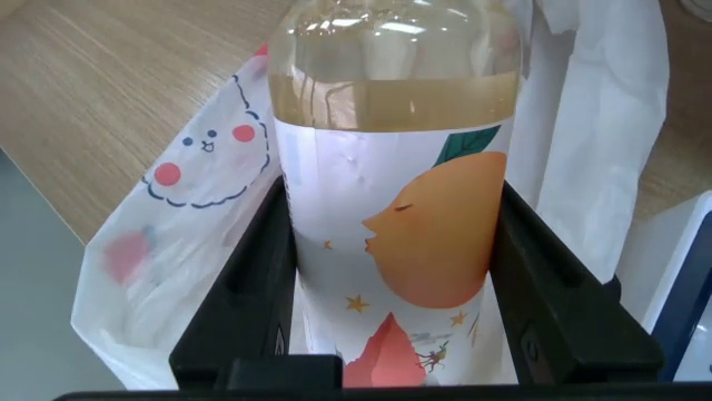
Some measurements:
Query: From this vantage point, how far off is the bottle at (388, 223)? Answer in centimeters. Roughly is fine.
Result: Close to 8 cm.
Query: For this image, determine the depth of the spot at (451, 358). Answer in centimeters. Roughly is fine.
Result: That's 11 cm.
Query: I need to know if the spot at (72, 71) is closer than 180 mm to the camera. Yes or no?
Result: No
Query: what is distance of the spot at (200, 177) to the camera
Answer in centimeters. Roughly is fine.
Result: I'd estimate 18 cm.
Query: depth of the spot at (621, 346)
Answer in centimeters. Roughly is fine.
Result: It's roughly 7 cm from the lens.
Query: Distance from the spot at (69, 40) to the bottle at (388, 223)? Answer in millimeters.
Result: Around 437 mm, point to point.
